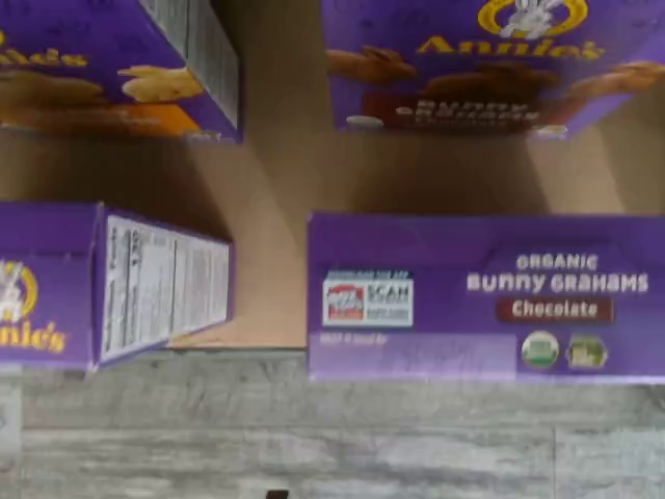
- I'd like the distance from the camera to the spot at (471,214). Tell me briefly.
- I'd say 0.372 m.
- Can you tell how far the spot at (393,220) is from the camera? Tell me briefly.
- It's roughly 0.173 m from the lens.
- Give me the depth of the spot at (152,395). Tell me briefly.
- Close to 0.443 m.
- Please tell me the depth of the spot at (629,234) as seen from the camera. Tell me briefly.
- It's 0.170 m away.
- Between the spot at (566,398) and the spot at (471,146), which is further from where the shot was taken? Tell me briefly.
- The spot at (566,398) is deeper.
